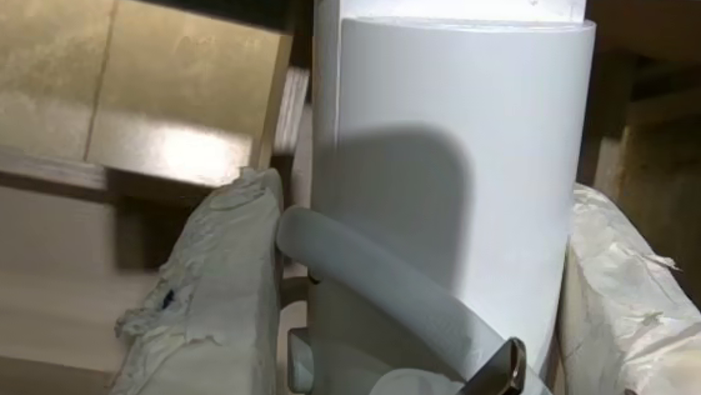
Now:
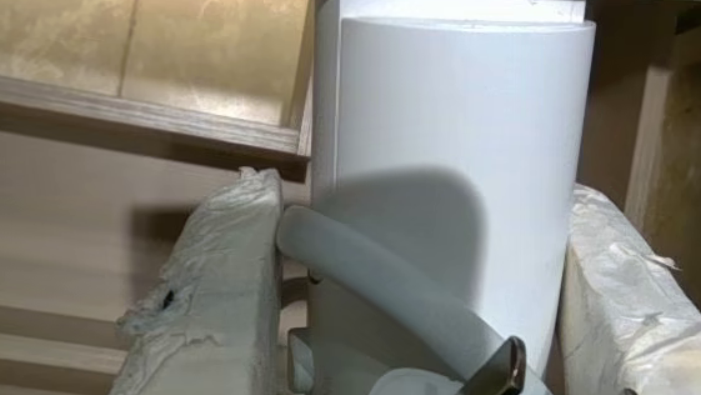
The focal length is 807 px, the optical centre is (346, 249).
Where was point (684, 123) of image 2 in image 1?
[639, 179]
